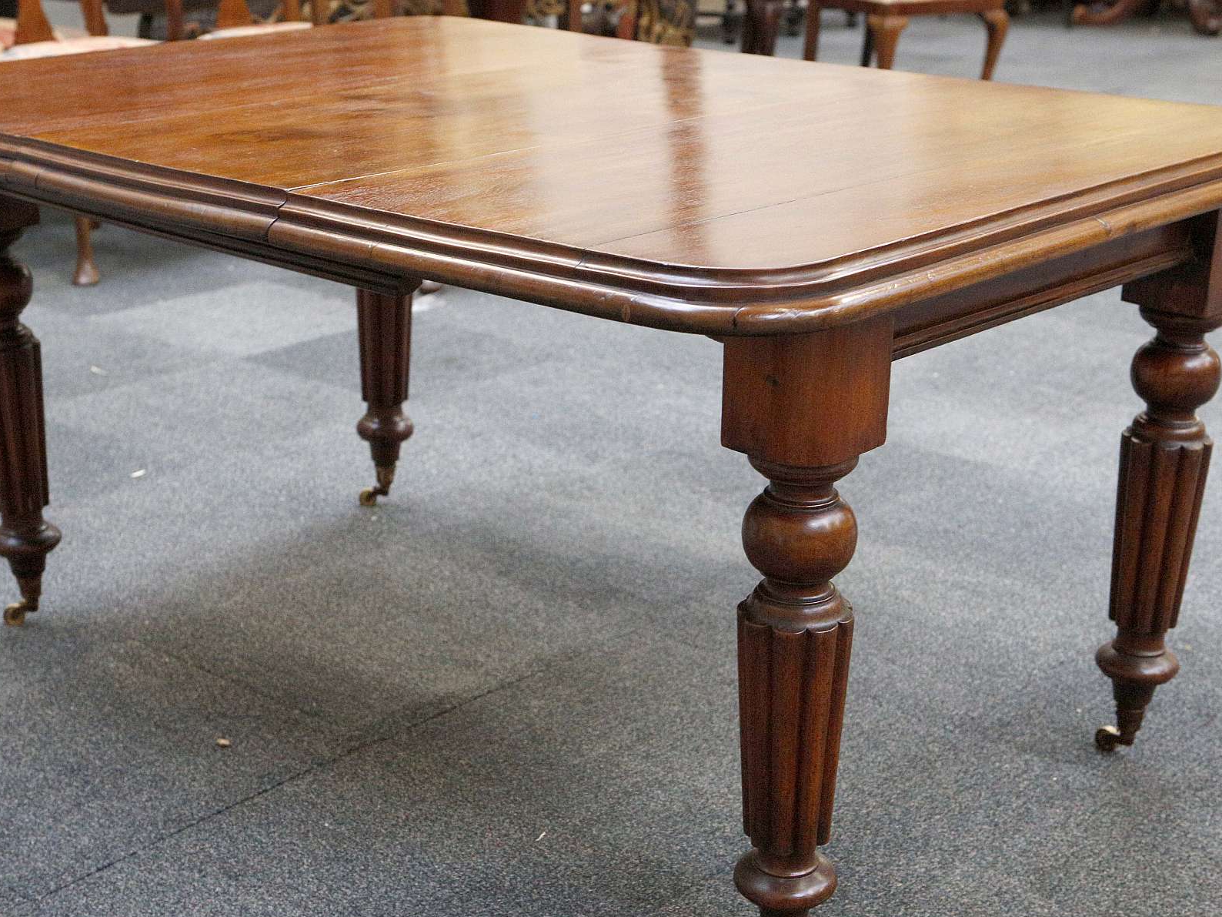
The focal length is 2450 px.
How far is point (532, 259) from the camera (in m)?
2.303
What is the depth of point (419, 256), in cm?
237.3
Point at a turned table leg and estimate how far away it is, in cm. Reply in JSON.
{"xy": [798, 599], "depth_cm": 245.9}
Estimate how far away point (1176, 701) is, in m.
3.229
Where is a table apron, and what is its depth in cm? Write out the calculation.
Position in the image: (1041, 287)
Endpoints: (893, 338), (1192, 237)
Span in pixels = √((1192 − 893)² + (338 − 237)²) = 316 px
True span ≈ 33.0 cm
Depth = focal length × true span ÷ span in pixels = 2450 × 33.0 ÷ 316 = 255.9 cm
